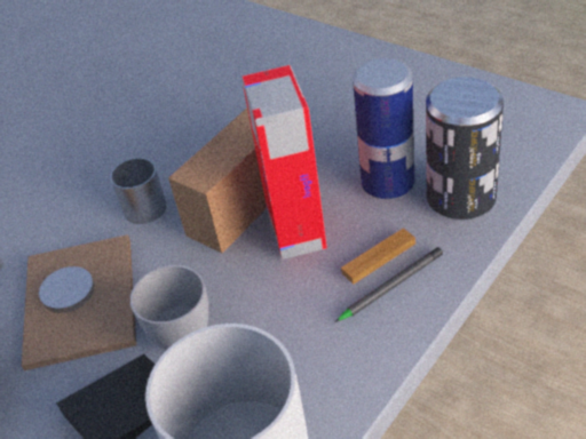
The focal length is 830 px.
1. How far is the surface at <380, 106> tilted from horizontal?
Roughly 90°.
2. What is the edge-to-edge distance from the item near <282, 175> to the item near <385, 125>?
Roughly 5 cm.
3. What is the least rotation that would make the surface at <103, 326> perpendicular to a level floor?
Roughly 90°.
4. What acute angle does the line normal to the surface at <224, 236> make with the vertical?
Roughly 90°.
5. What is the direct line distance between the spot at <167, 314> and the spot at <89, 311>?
Roughly 7 cm.
